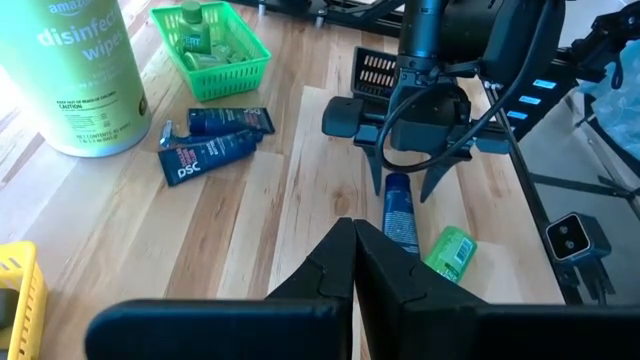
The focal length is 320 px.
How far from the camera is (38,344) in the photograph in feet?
0.778

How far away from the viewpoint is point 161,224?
0.316m

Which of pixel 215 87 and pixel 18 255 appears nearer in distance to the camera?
pixel 18 255

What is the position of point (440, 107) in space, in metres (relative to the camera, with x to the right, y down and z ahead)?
(0.107, -0.068, 0.293)

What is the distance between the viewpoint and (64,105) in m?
0.289

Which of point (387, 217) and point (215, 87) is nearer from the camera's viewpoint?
point (387, 217)

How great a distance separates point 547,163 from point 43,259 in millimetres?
2268

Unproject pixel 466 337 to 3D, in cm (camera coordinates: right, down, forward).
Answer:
(1.7, 1.8, 3.8)

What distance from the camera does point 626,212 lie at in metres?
1.775

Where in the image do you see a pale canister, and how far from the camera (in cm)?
[69, 74], 26.8 cm

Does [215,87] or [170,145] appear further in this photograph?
[215,87]

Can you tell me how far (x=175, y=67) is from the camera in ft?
1.506

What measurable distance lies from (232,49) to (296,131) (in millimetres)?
167

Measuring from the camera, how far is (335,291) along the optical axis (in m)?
0.061

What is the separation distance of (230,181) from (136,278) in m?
0.131

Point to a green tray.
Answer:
(213,50)

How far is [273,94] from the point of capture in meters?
0.464

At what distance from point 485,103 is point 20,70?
1.972 ft

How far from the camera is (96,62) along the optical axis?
0.901 ft
